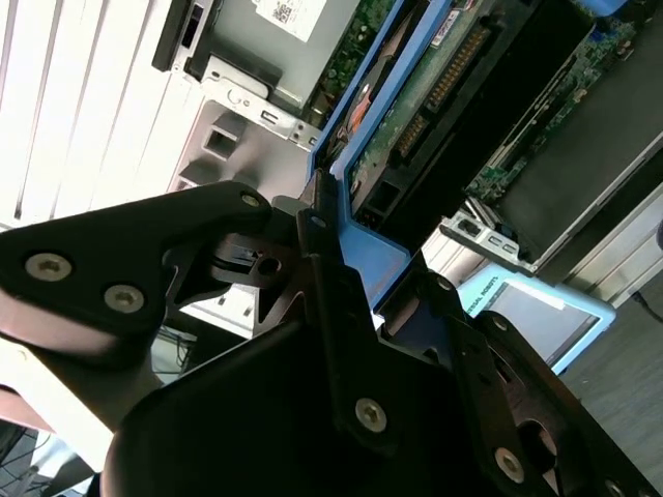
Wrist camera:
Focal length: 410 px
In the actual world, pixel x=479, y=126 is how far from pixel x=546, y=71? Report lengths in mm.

22 millimetres

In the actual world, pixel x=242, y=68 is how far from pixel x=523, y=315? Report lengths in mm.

474 millimetres

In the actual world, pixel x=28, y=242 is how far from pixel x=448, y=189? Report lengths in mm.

111 millimetres

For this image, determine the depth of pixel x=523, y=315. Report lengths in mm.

551 millimetres

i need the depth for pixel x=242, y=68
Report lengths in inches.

10.7 inches

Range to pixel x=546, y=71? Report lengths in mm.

113 millimetres

